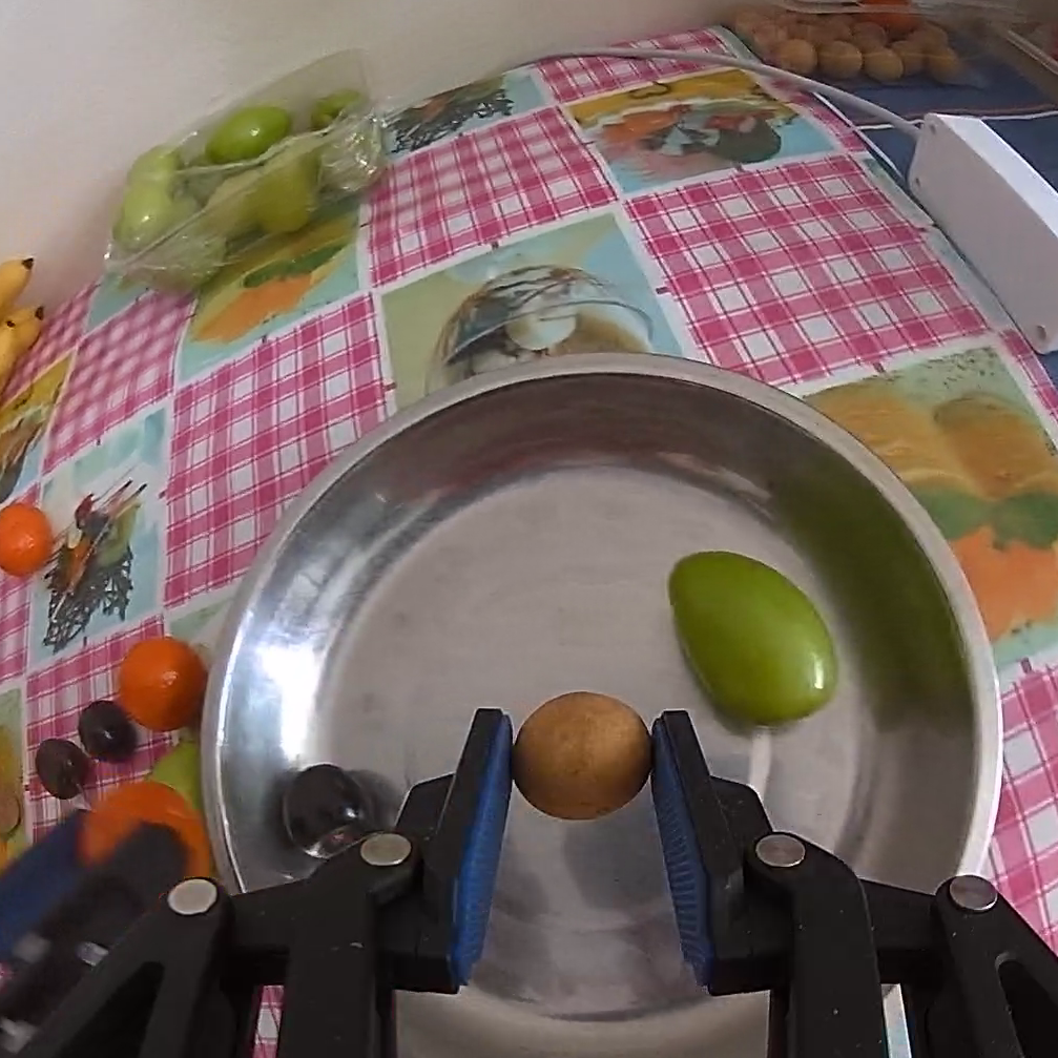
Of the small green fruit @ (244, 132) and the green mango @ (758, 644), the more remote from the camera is the small green fruit.
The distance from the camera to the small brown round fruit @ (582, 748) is 11.3 cm.
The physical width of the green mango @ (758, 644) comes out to 3.7 cm.
